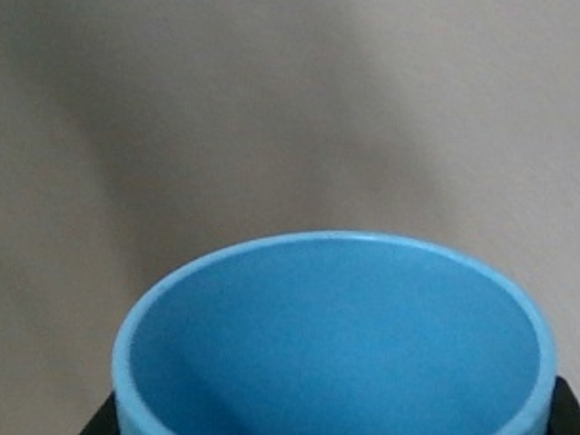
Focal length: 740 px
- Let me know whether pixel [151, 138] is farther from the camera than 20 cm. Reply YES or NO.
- YES
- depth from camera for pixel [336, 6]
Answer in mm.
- 249 mm
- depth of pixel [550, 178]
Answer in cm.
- 24.1 cm
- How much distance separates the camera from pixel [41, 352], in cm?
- 28.3 cm
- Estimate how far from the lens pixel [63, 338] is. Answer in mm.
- 281 mm
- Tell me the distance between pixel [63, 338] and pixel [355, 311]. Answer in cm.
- 15.1 cm
